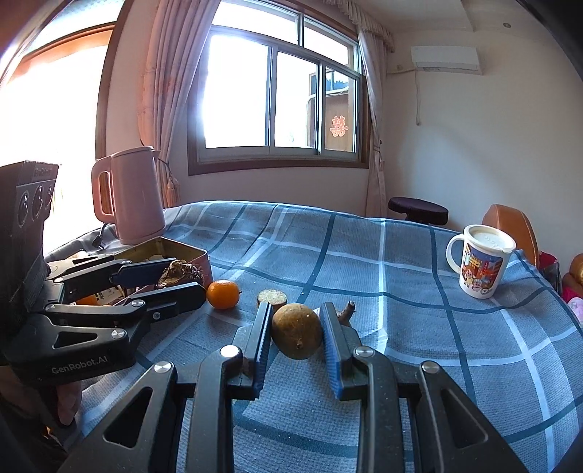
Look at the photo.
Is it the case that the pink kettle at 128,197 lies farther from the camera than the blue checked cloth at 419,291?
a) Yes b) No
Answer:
a
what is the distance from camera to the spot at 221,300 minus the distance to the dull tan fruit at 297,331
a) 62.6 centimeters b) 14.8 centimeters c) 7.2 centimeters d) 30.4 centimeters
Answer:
b
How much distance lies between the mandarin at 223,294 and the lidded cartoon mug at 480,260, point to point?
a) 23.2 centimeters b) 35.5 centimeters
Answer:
b
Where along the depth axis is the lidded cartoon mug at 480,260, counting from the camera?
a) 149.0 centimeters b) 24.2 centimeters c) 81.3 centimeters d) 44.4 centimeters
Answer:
b
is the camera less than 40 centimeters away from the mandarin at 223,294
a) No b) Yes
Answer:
b
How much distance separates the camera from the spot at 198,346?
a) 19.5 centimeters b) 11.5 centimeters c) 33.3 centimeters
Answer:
a
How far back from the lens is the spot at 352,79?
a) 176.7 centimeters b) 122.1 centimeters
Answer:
a
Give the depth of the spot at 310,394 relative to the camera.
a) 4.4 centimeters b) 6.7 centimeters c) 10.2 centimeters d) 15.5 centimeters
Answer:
d
